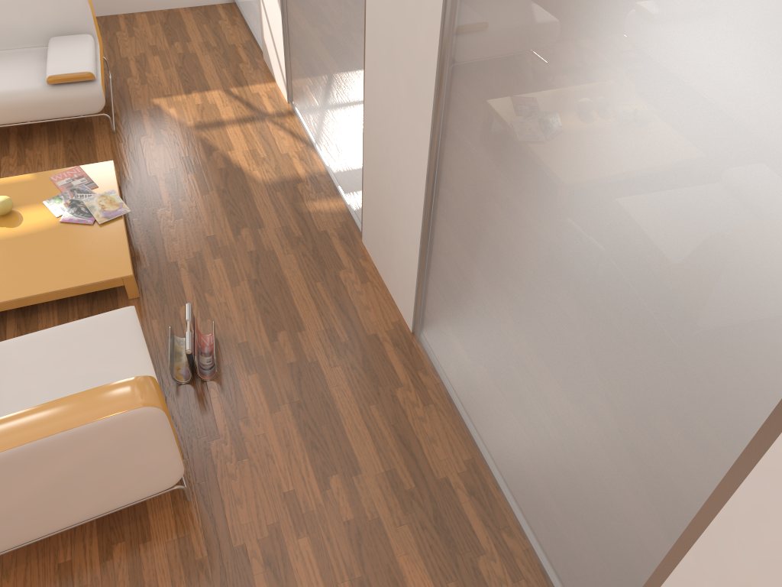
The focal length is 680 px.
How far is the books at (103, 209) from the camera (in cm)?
351.7
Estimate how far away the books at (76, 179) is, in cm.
366.8
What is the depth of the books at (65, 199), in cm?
355.2
